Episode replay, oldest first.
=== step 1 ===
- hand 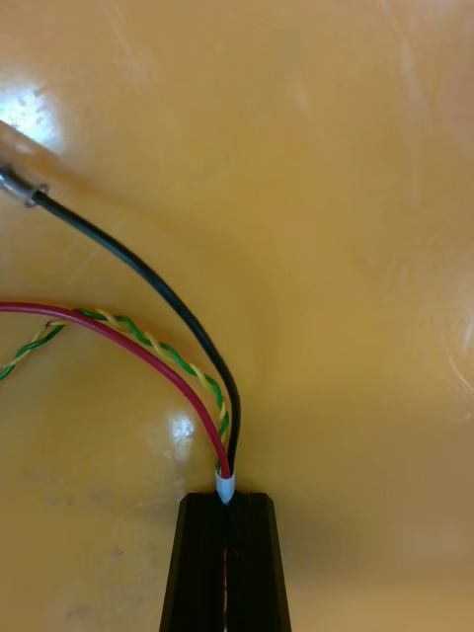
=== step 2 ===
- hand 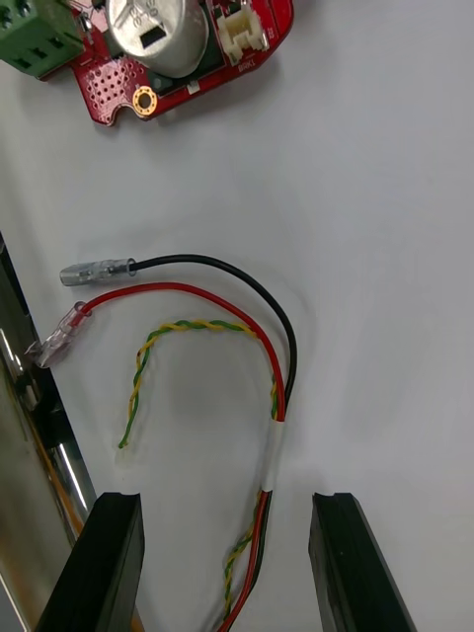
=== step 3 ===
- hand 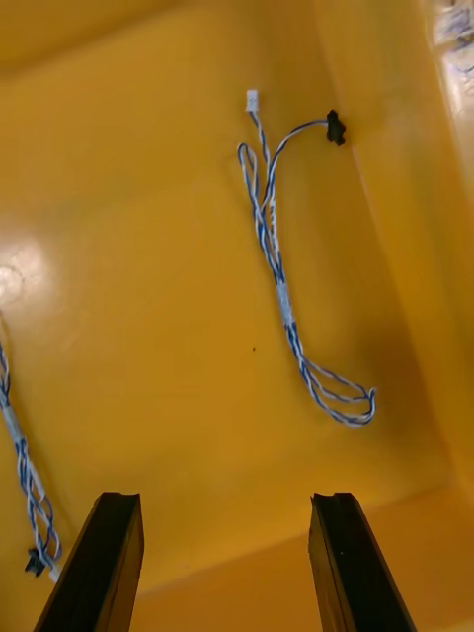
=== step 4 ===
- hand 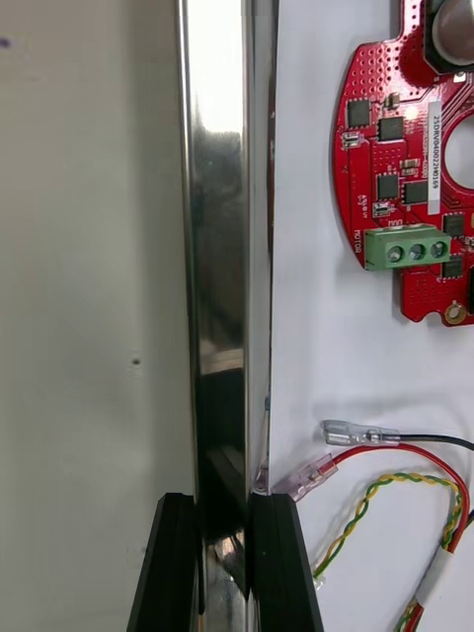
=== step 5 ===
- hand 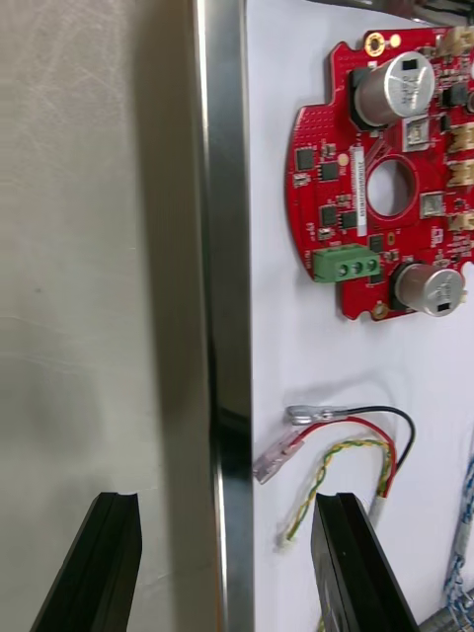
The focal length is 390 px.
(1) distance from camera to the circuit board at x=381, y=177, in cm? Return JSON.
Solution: {"result_cm": 13.2}
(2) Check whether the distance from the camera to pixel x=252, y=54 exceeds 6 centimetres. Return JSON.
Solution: {"result": true}
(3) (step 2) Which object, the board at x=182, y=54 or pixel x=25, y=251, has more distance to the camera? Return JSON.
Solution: {"result": "pixel x=25, y=251"}
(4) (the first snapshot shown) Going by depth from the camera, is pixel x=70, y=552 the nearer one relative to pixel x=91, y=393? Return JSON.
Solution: {"result": false}
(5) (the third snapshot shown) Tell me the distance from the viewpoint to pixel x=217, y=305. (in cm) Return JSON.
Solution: {"result_cm": 19.0}
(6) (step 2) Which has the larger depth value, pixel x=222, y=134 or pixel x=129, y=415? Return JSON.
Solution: {"result": "pixel x=129, y=415"}
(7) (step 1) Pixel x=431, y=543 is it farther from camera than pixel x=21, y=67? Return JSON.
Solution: {"result": true}
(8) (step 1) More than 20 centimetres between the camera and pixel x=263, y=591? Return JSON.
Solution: {"result": false}
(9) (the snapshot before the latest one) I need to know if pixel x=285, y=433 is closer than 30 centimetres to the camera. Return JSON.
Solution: {"result": true}
